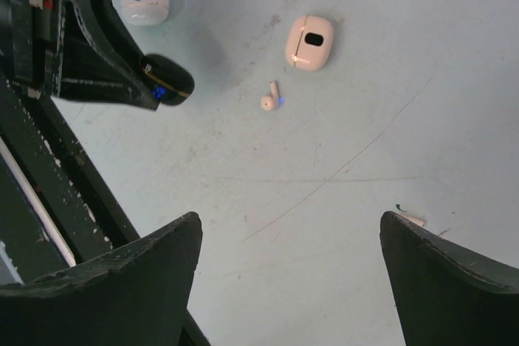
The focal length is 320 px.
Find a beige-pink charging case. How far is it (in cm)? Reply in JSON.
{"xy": [311, 35], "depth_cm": 31.8}
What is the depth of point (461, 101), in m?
0.317
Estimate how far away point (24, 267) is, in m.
0.380
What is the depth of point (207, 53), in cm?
35.7
